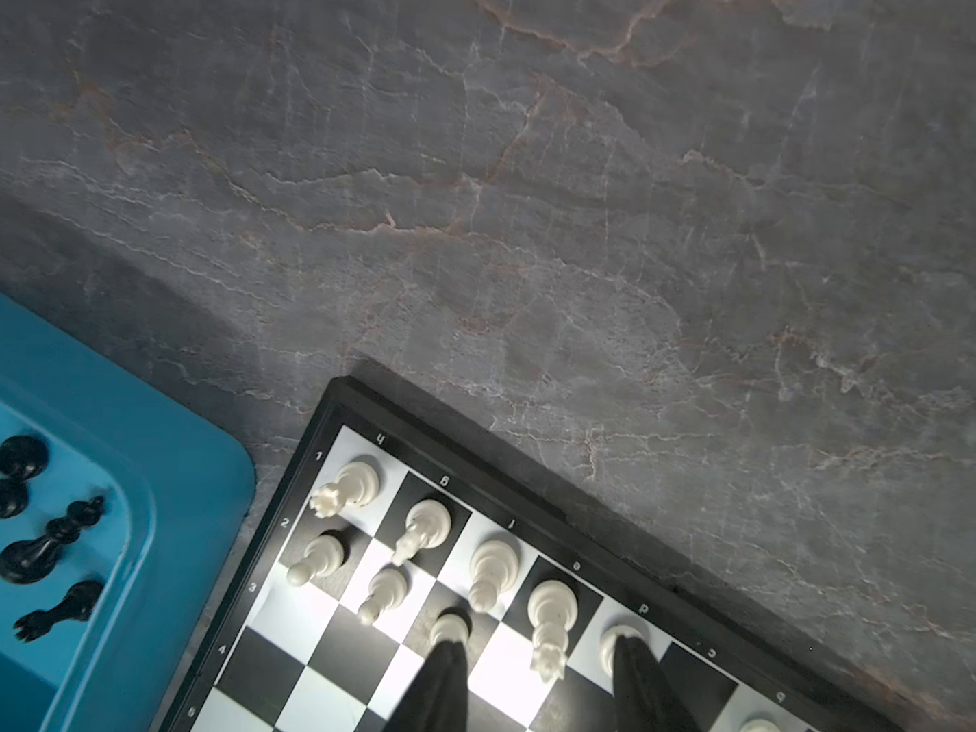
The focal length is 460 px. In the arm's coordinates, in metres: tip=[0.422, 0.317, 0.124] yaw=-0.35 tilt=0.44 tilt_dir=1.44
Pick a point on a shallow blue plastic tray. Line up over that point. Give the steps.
Shallow blue plastic tray: pixel (20, 722)
Spot straight below the gripper: (556, 519)
Error right in the image ≈ -0.266 m
Error up in the image ≈ -0.106 m
Image right, in the arm's axes = (cos(yaw), sin(yaw)) = (cos(-0.35), sin(-0.35)) = (0.939, -0.343)
Image up, in the arm's axes = (-sin(yaw), cos(yaw)) = (0.343, 0.939)
Move = error right × image right + error up × image up = -0.266 × (0.939, -0.343) + (-0.106) × (0.343, 0.939) = (-0.286, -0.008) m
Target = tip + move = (0.422, 0.317) + (-0.286, -0.008) = (0.136, 0.309) m
Length of the move = √((-0.286)² + (-0.008)²) = 0.286 m
Lined up before moving (within 0.02 m)? 0.286 ≥ 0.02, so no
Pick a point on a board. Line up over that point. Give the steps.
Board: pixel (298, 679)
Spot straight below the gripper: (556, 519)
Error right in the image ≈ -0.113 m
Error up in the image ≈ -0.069 m
Image right, in the arm's axes = (cos(yaw), sin(yaw)) = (cos(-0.35), sin(-0.35)) = (0.939, -0.343)
Image up, in the arm's axes = (-sin(yaw), cos(yaw)) = (0.343, 0.939)
Move = error right × image right + error up × image up = -0.113 × (0.939, -0.343) + (-0.069) × (0.343, 0.939) = (-0.130, -0.026) m
Target = tip + move = (0.422, 0.317) + (-0.130, -0.026) = (0.292, 0.291) m
Length of the move = √((-0.130)² + (-0.026)²) = 0.133 m
Lined up before moving (within 0.02 m)? 0.133 ≥ 0.02, so no
